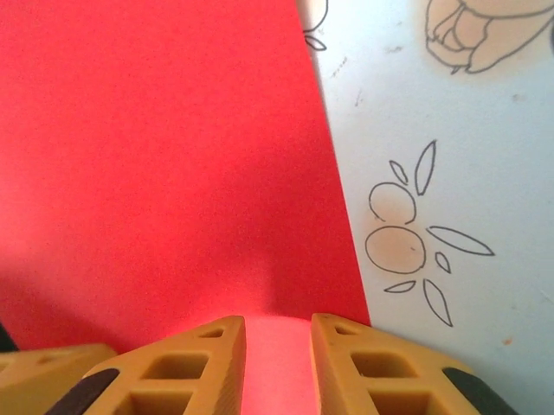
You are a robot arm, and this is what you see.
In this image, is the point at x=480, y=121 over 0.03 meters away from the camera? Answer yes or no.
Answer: yes
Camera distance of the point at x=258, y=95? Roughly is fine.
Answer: Estimated at 8 centimeters.
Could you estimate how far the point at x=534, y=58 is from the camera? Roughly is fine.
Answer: Somewhere near 5 centimeters.
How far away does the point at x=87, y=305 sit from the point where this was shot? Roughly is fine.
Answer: Its depth is about 13 centimeters.
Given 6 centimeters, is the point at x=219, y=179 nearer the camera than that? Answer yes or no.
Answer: no
